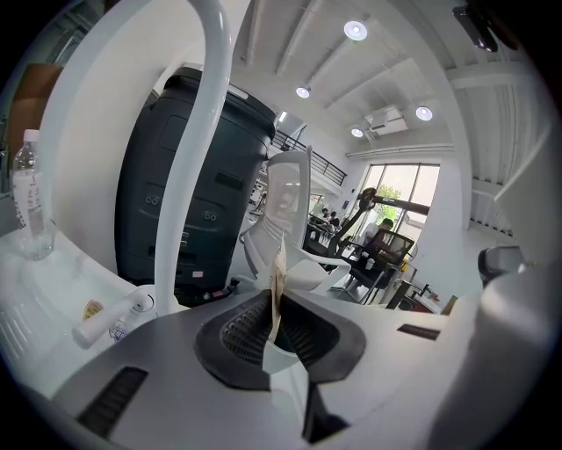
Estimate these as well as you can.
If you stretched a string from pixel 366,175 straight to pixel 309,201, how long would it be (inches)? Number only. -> 260.8
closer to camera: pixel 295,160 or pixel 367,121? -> pixel 295,160
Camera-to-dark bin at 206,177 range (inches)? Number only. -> 16.7
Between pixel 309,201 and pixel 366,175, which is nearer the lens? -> pixel 309,201
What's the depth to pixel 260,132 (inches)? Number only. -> 18.4
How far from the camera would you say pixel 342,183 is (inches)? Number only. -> 245.8
